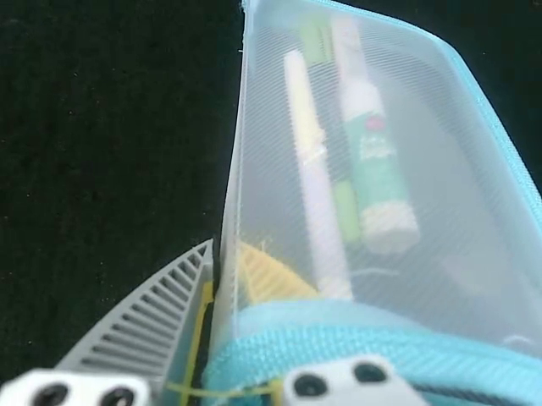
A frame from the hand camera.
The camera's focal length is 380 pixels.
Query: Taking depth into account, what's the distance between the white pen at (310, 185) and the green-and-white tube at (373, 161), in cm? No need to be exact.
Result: 4 cm
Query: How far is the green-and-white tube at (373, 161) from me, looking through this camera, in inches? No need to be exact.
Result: Estimated at 8 in.
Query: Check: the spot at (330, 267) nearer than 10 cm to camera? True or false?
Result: False
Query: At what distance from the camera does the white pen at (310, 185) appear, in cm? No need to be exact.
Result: 19 cm or so.
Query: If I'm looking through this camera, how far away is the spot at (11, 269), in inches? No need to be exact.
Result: It's 7 in away.
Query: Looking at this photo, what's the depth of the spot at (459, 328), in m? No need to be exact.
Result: Looks like 0.17 m.
